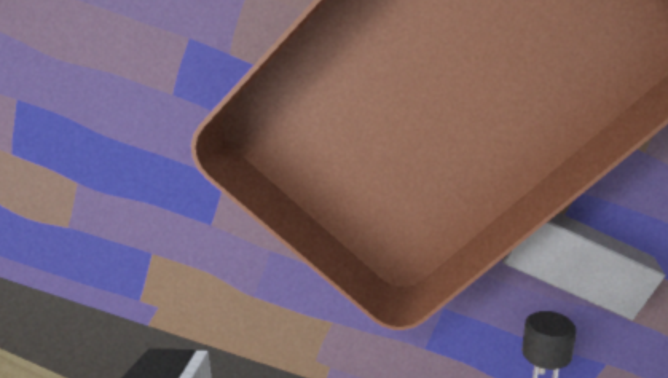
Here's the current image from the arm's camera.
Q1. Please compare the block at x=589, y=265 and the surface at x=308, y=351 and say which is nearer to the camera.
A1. The block at x=589, y=265

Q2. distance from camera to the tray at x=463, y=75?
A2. 34.6 cm

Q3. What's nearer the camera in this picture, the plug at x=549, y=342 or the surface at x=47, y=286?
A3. The plug at x=549, y=342

